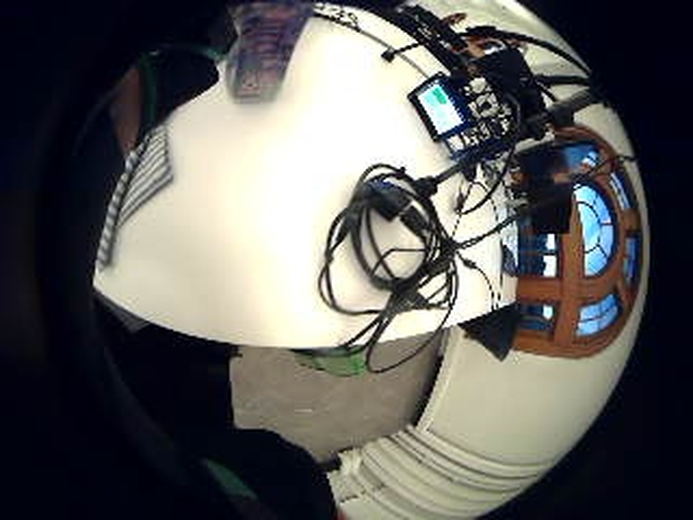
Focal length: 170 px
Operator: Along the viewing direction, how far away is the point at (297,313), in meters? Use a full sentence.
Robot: The range from the camera to the point at (297,313) is 0.150 meters.
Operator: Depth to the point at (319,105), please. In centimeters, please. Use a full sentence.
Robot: Along the camera's viewing axis, the point at (319,105) is 17.6 centimeters out.
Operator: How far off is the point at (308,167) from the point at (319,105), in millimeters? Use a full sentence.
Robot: Measured in 3D, the distance from the point at (319,105) to the point at (308,167) is 107 millimeters.
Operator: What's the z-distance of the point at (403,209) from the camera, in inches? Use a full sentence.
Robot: From the viewpoint of this photo, the point at (403,209) is 5.6 inches away.
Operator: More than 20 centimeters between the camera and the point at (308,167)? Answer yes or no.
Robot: no
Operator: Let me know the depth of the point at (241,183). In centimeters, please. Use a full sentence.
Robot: The z-distance from the camera to the point at (241,183) is 13.2 centimeters.
